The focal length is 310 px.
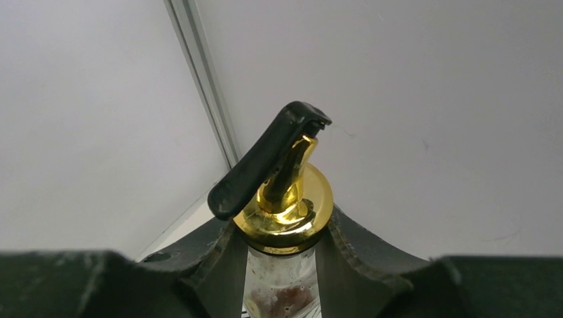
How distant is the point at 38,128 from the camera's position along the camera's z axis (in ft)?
1.261

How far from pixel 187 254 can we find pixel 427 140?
1.007ft

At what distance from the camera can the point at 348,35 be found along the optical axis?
307mm

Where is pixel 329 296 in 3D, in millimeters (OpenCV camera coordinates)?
(16, 45, 99)

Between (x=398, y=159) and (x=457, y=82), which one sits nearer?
(x=457, y=82)

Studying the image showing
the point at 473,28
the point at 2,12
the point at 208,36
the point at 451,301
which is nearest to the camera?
the point at 451,301

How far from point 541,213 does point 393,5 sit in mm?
239

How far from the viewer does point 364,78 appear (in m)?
0.327

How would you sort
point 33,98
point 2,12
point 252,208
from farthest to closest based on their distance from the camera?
point 33,98, point 2,12, point 252,208

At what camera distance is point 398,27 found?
0.875 feet

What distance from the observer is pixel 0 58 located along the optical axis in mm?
327

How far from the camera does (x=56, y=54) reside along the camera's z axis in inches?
14.33

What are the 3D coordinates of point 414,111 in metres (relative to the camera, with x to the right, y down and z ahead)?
(0.135, -0.049, 0.311)

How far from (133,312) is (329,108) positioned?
1.228 ft

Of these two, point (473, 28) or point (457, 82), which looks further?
point (457, 82)

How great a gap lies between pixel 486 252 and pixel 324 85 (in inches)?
11.14

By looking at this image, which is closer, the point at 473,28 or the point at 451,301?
the point at 451,301

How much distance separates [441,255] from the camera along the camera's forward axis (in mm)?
431

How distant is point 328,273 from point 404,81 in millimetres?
249

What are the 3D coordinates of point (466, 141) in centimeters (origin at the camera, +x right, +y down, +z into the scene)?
(17.8, -1.6, 29.2)

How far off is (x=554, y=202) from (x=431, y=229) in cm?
15.6

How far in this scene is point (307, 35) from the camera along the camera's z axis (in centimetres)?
34.2

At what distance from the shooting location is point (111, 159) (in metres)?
0.485
